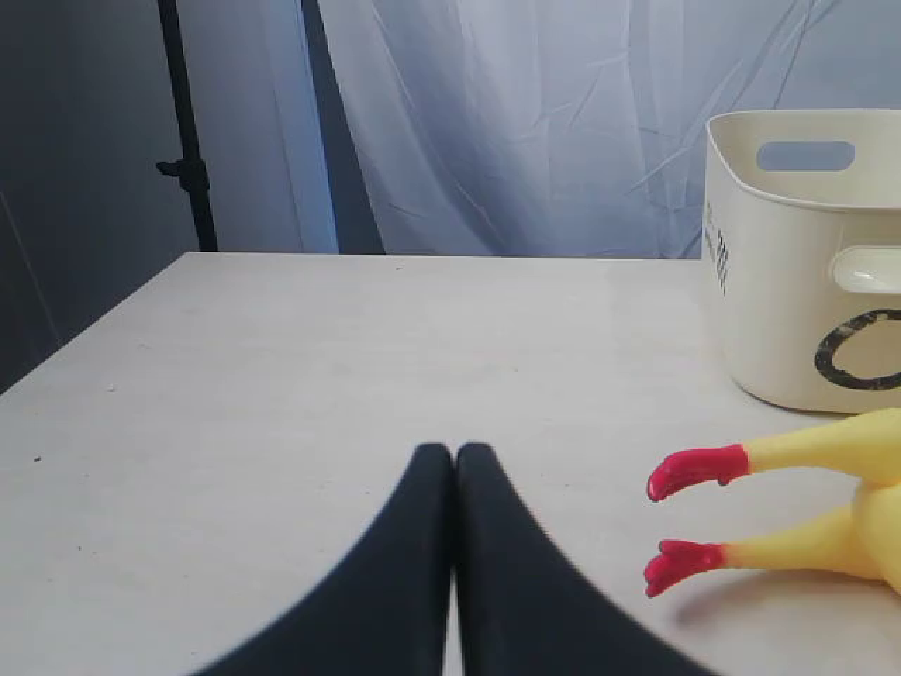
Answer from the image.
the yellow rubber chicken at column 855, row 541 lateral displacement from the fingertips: 18.2 cm right
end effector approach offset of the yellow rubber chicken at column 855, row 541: 15.8 cm
